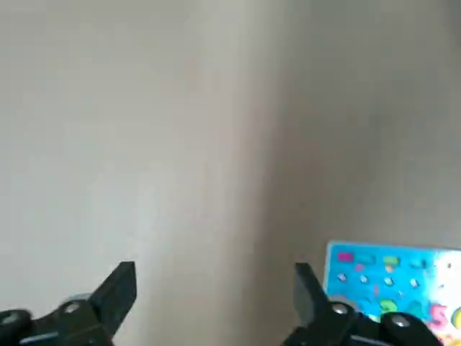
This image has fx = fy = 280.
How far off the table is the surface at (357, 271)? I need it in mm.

Relative to the table, the height of the surface at (357, 271) is 0 mm.

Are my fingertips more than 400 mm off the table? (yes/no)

No.

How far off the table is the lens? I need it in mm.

The camera is 424 mm above the table.

